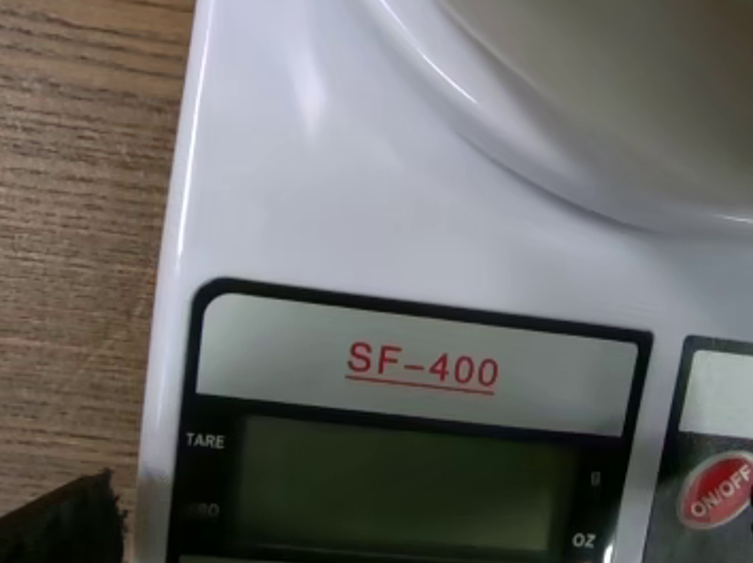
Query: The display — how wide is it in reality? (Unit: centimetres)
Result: Approx. 2.0 cm.
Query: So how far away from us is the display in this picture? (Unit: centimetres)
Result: Approx. 10.3 cm.
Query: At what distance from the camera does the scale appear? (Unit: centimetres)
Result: Approx. 10.3 cm.
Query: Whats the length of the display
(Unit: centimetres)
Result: Approx. 5.0 cm.
